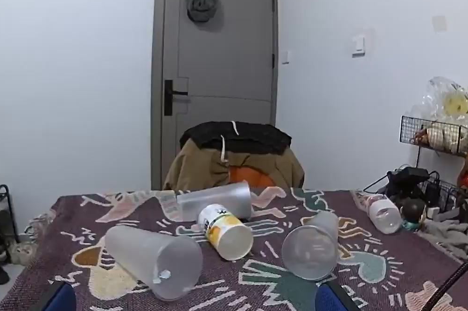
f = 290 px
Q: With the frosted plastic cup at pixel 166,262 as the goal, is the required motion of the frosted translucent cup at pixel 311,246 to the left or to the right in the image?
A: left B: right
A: A
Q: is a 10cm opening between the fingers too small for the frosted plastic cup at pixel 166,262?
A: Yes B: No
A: B
